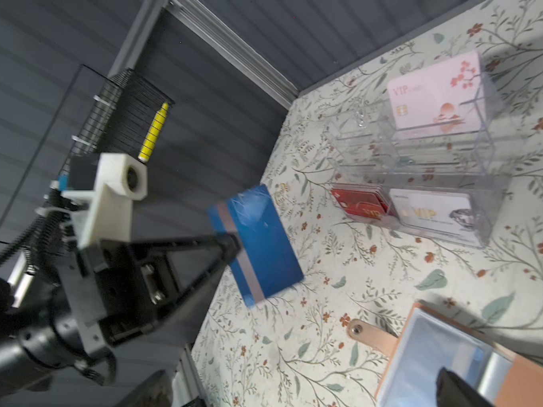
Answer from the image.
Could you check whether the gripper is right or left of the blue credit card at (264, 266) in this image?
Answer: Right
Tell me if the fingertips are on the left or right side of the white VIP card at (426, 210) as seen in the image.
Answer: Left
